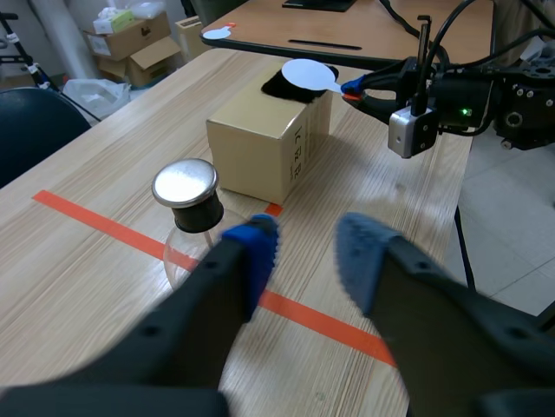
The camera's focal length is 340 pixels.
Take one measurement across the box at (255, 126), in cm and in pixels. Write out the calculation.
Physical span ~ 13.8 cm
Edges: (222, 107), (310, 160)
Apparent span = sqrt((310 - 222)**2 + (160 - 107)**2) = 103 px
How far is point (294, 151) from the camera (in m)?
0.416
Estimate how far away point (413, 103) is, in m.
0.325
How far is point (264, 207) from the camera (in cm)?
43.5
